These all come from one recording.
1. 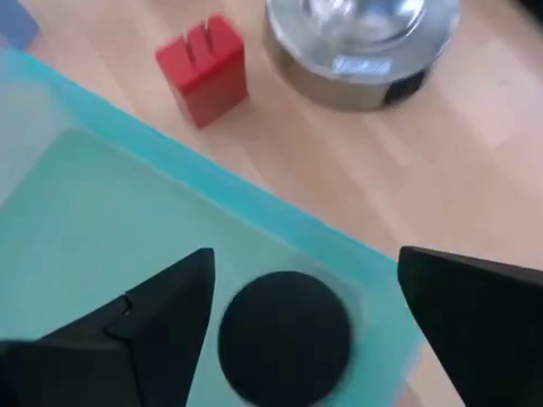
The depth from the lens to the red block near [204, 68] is 20.4 cm.
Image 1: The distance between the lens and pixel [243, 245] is 23.4 cm.
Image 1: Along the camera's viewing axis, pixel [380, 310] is 22.5 cm out.
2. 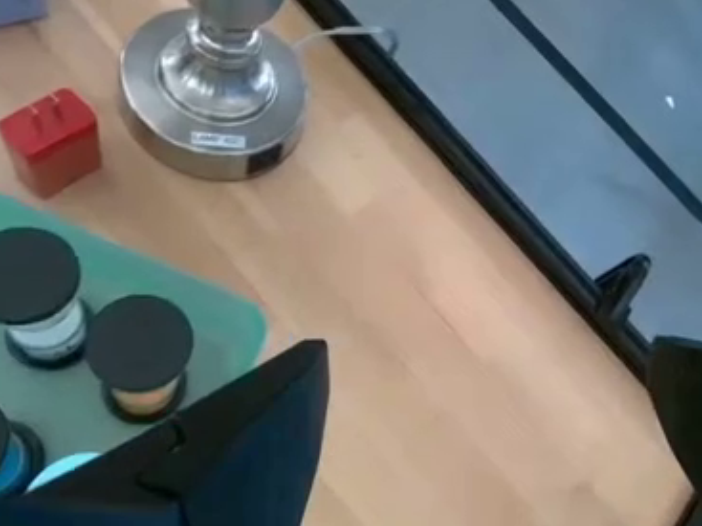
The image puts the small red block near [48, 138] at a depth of 38.2 cm.
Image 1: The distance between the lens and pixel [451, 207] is 24.2 cm.
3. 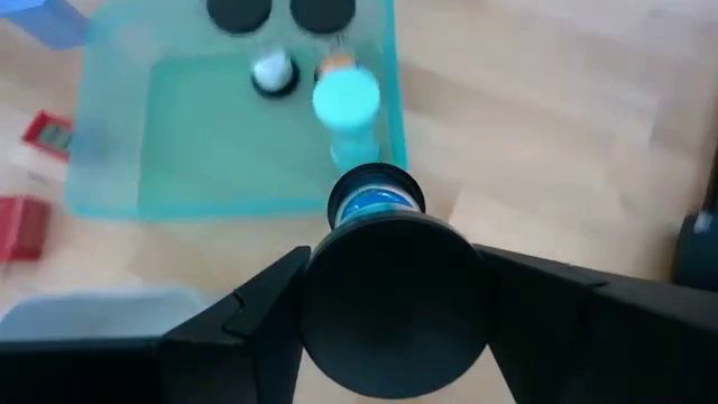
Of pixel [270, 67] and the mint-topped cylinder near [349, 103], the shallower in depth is the mint-topped cylinder near [349, 103].
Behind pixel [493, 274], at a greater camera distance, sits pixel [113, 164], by 25.7 cm.
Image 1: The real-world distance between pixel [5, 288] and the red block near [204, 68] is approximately 18.1 cm.
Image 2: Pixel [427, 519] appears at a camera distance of 40.6 cm.
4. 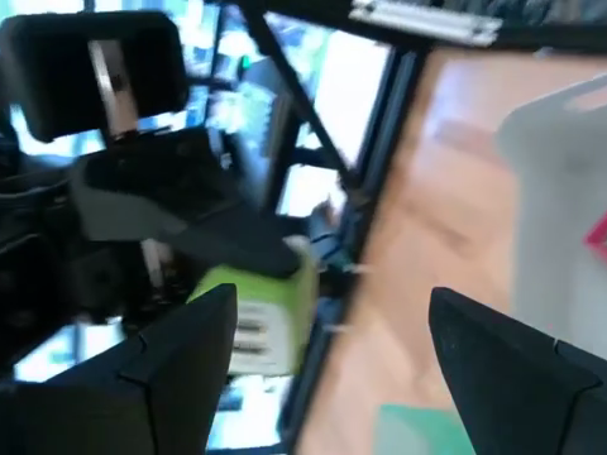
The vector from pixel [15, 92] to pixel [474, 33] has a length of 41.3 cm.
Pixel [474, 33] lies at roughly 41.1 cm from the camera.
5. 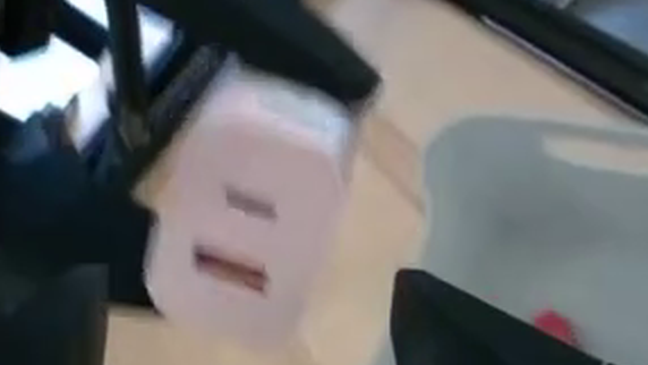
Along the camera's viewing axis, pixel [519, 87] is 40.2 cm out.
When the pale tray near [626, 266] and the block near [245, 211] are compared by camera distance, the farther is the pale tray.
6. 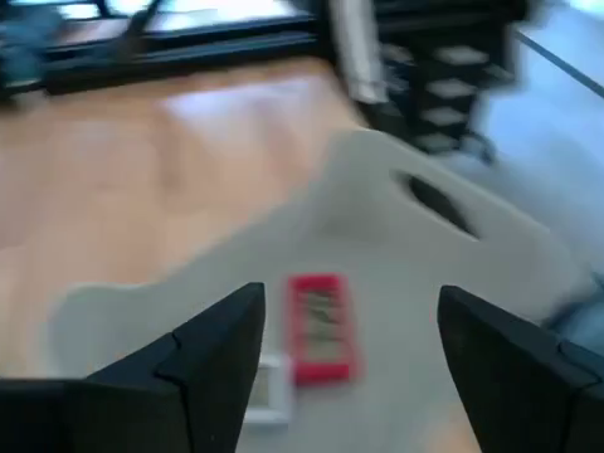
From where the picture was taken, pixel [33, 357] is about 23.4 cm away.
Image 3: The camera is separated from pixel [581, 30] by 34.7 cm.
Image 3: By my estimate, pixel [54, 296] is 23.6 cm from the camera.
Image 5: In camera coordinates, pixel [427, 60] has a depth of 44.7 cm.
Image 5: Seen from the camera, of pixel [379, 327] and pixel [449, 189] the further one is pixel [379, 327].
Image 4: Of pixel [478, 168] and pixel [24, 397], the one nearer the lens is pixel [24, 397].
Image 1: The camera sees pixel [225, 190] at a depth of 24.3 cm.
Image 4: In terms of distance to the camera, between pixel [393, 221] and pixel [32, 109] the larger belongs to pixel [393, 221].
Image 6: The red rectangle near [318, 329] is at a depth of 22.6 cm.
